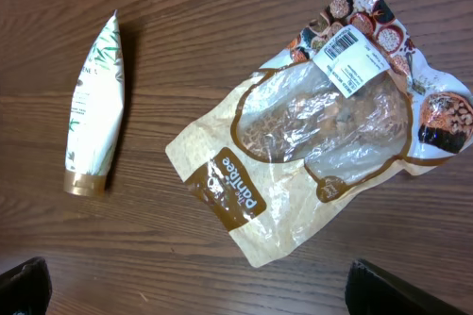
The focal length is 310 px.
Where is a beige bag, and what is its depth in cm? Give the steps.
Position in the image: (345, 115)
Edges: (225, 227), (422, 57)
Size in the image = √((422 - 225)² + (227 - 57)²) = 260 px
Physical size ≈ 21.1 cm
Depth = focal length · physical size / size in the image = 310 · 21.1 / 260 = 25.2 cm
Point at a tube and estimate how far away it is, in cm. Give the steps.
Position in the image: (97, 102)
Edges: (85, 196), (108, 20)
Size in the image = √((108 - 85)² + (196 - 20)²) = 177 px
Physical size ≈ 19.9 cm
Depth = focal length · physical size / size in the image = 310 · 19.9 / 177 = 34.9 cm
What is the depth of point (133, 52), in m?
0.369
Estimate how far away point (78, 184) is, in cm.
35.7
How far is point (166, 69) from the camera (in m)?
0.348
